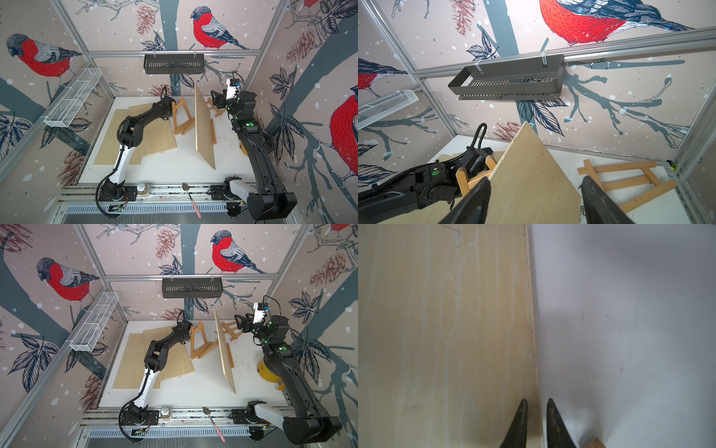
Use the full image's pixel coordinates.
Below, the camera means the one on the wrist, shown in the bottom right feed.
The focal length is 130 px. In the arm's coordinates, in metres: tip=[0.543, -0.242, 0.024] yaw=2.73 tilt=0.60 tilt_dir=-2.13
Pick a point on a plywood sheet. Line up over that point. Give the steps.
Plywood sheet: at (445, 321)
Going straight down, the gripper lands at: (535, 403)
Error right in the picture ~ -0.071 m
Error up in the picture ~ 0.060 m
Picture right, in the arm's axes = (cos(yaw), sin(yaw)) = (cos(2.73), sin(2.73)) = (-0.916, 0.400)
Picture up, in the arm's axes = (-sin(yaw), cos(yaw)) = (-0.400, -0.916)
Move = error right * picture right + error up * picture up = -0.071 * (-0.916, 0.400) + 0.060 * (-0.400, -0.916) = (0.041, -0.083) m
Goal = tip + move = (0.543, -0.242) + (0.041, -0.083) = (0.584, -0.325) m
Distance to move = sqrt(0.041**2 + (-0.083)**2) = 0.093 m
Lined up already (within 0.02 m)? 0.093 >= 0.02, so no
